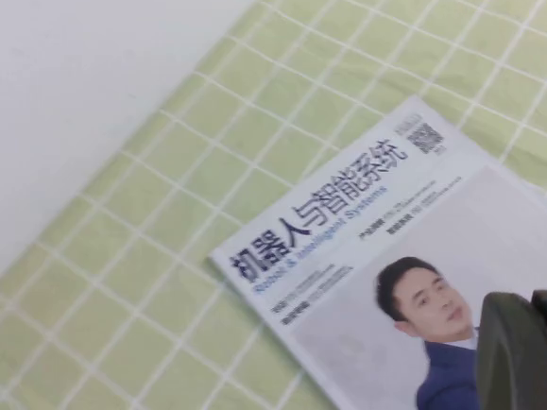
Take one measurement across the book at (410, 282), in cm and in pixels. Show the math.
True span ≈ 22.1 cm
Endpoints: (304, 366), (531, 188)
Apparent span = √((531 - 304)² + (366 - 188)²) = 288 px
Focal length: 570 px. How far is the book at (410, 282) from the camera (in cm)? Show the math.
Distance = focal length · true span / apparent span = 570 · 22.1 / 288 = 43.7 cm
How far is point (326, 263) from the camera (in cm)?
43.4
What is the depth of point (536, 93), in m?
0.489
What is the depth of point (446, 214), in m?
0.443
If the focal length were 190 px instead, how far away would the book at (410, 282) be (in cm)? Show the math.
Distance = focal length · true span / apparent span = 190 · 22.1 / 288 = 14.6 cm
